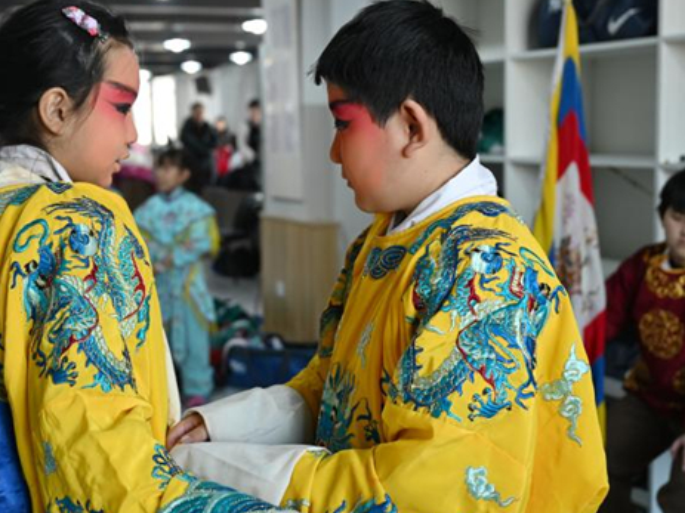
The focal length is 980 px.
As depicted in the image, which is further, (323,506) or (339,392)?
(339,392)

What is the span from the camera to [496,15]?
425 centimetres

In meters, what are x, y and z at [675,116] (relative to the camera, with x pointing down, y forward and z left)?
(-0.43, 3.07, -1.00)

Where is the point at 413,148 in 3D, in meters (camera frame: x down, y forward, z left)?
(-0.12, 1.06, -0.08)

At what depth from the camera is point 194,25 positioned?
53.7ft

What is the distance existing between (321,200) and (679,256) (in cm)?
313

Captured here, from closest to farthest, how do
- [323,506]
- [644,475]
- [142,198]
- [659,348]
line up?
1. [323,506]
2. [659,348]
3. [644,475]
4. [142,198]

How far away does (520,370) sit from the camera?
0.93 m

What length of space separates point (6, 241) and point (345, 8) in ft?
14.7

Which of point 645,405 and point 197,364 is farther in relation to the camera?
point 197,364

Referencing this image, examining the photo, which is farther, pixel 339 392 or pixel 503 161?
pixel 503 161

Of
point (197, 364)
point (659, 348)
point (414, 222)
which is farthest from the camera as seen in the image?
point (197, 364)

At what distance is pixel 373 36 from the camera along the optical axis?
3.43 ft

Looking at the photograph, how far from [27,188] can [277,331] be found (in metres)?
4.97

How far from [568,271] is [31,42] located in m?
2.09

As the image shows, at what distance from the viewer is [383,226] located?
1191 millimetres

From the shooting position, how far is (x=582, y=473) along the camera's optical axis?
1028 millimetres

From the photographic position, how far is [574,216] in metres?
2.95

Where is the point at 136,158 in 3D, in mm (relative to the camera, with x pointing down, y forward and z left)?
(-1861, 18327, 3912)

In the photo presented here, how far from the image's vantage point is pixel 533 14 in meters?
3.65

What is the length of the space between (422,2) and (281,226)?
489cm

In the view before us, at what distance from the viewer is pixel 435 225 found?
1.04 m
